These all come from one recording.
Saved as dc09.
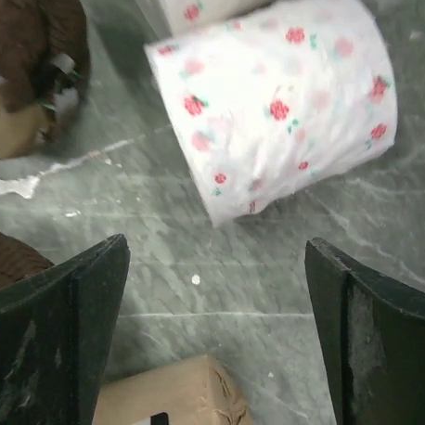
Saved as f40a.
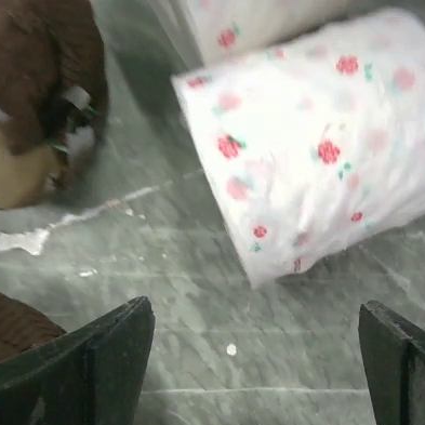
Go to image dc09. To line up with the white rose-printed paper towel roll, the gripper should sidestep right.
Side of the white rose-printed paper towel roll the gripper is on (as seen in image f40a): left
